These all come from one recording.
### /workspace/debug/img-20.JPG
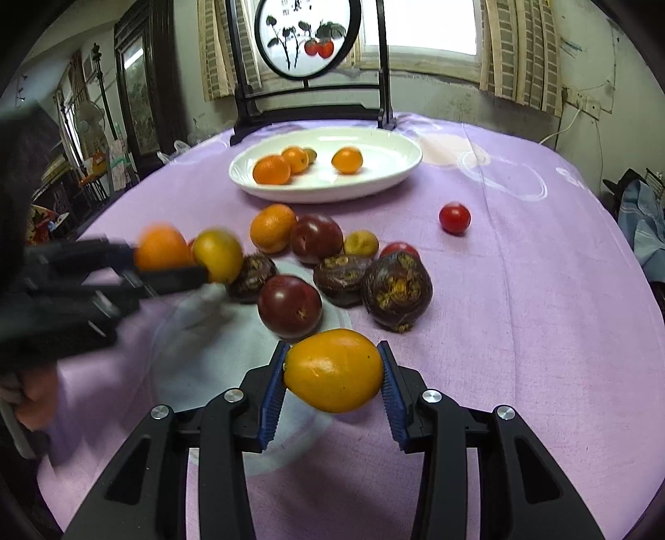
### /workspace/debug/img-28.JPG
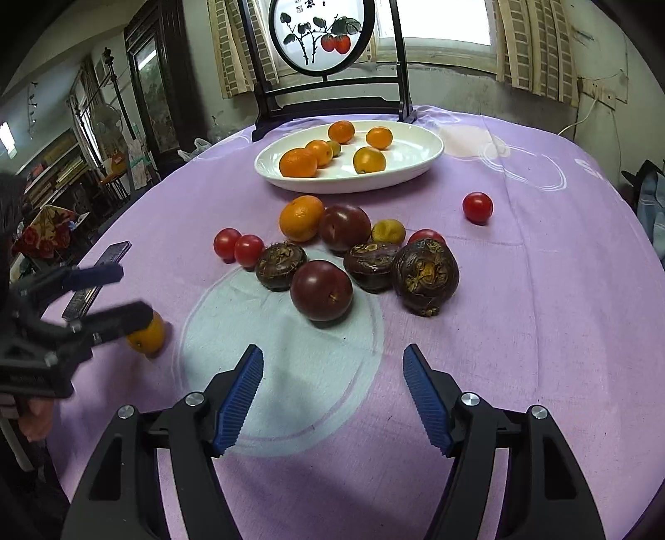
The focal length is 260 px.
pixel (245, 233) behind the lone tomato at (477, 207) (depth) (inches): 2
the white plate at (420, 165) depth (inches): 9
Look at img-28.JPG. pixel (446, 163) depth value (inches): 12
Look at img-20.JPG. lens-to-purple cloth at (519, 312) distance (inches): 6
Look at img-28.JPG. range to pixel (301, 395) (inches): 5
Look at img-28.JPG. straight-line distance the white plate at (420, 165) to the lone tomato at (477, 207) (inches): 3
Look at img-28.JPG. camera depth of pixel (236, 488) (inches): 4
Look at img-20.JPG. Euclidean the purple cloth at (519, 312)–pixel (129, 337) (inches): 12
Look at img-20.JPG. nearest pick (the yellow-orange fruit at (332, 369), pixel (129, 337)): yellow-orange fruit at (332, 369)
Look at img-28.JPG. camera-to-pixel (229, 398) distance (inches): 3
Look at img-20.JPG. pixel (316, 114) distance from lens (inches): 18
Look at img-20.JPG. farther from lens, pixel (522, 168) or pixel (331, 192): pixel (522, 168)
